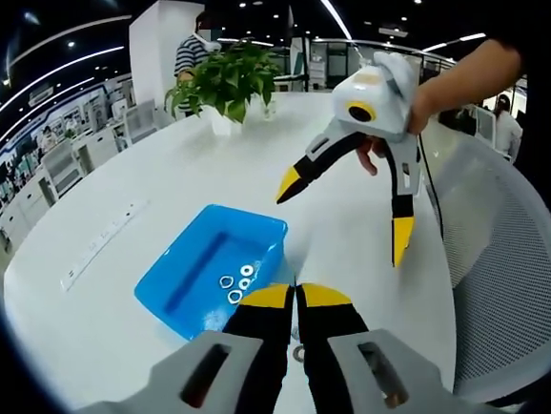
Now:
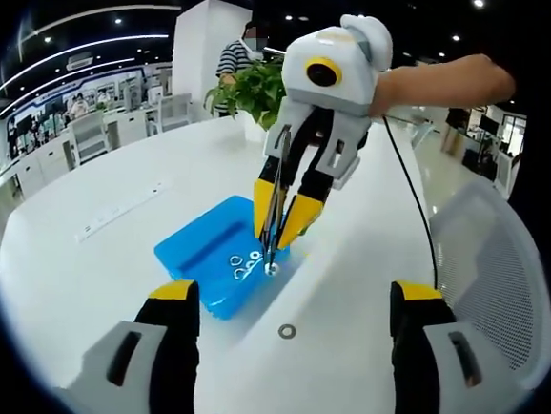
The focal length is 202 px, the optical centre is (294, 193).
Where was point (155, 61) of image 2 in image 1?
[115, 75]
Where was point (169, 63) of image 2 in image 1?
[128, 74]
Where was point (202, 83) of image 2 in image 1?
[163, 86]
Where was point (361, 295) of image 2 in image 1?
[374, 293]
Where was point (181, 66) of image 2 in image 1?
[139, 73]
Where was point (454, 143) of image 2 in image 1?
hidden
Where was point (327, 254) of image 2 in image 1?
[327, 252]
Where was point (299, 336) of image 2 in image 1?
hidden
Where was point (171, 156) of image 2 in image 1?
[140, 171]
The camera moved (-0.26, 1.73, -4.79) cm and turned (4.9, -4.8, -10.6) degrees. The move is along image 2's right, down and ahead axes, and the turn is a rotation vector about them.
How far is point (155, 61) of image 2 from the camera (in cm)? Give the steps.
In image 1: (115, 75)
Lens distortion: too large to triangulate
Depth by eye ≈ 358.0 cm
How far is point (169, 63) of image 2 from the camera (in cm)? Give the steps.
In image 1: (128, 74)
Lens distortion: too large to triangulate
Depth by eye ≈ 369.5 cm
